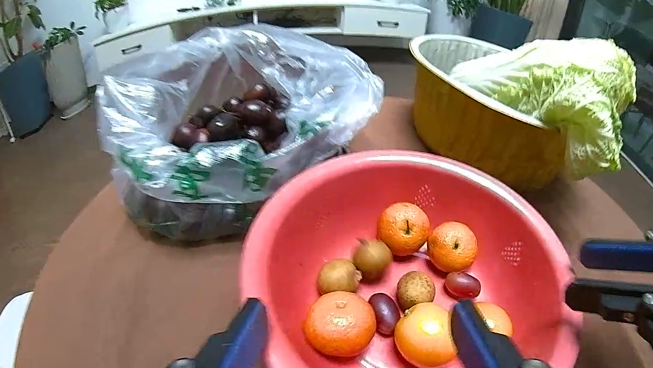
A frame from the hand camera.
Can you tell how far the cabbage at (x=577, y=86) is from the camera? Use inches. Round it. I'd estimate 7in.
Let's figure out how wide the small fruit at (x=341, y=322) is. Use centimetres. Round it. Around 4cm across.
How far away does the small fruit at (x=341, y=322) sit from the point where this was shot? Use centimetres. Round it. I'd say 16cm.
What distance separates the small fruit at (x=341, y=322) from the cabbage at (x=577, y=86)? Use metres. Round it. About 0.25m apart.
